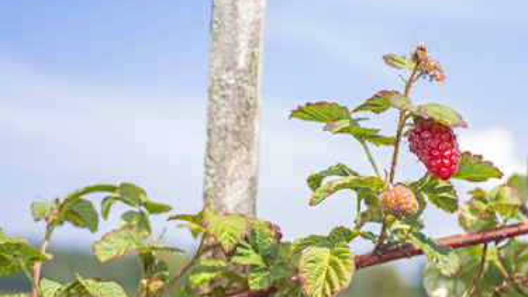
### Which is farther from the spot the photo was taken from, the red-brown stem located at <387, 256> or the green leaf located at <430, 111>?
The red-brown stem

